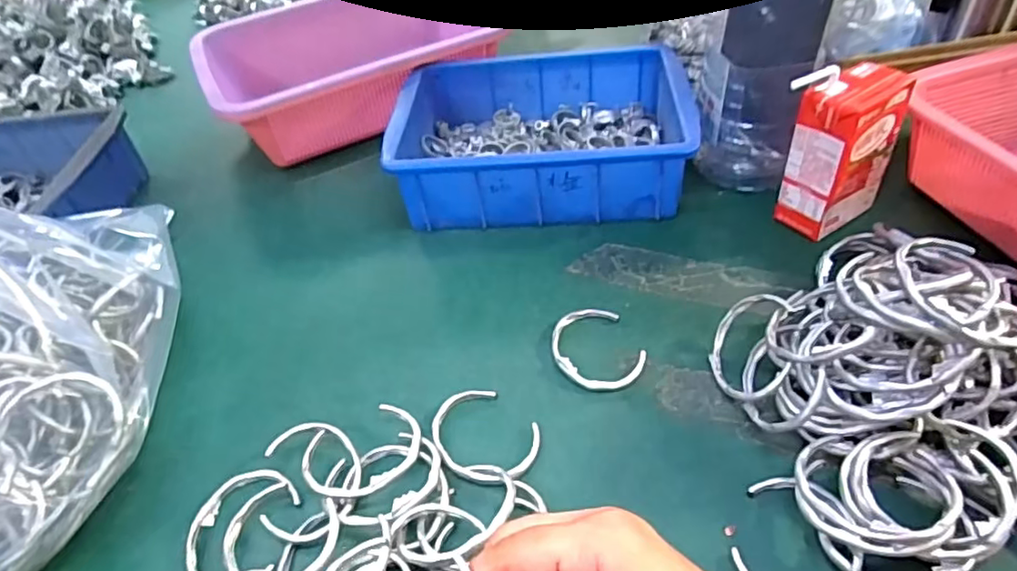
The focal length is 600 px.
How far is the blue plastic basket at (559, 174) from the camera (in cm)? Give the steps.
Edges: (380, 146), (700, 130)
Real size ≈ 28.3 cm
Size in the image = √((700 − 380)² + (146 − 130)²) = 320 px
Distance = focal length × real size ÷ size in the image = 600 × 28.3 ÷ 320 = 53.1 cm
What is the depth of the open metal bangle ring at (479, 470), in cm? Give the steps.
Edges: (431, 436), (541, 436)
Real size ≈ 6.5 cm
Size in the image = 541 − 431 = 110 px
Distance = focal length × real size ÷ size in the image = 600 × 6.5 ÷ 110 = 35.5 cm
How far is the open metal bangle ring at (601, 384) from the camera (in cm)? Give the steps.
Edges: (550, 351), (646, 351)
Real size ≈ 6.4 cm
Size in the image = 646 − 550 = 96 px
Distance = focal length × real size ÷ size in the image = 600 × 6.4 ÷ 96 = 40.0 cm
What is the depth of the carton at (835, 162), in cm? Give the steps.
Edges: (859, 63), (814, 240)
Real size ≈ 13.3 cm
Size in the image = √((859 − 814)² + (240 − 63)²) = 183 px
Distance = focal length × real size ÷ size in the image = 600 × 13.3 ÷ 183 = 43.6 cm
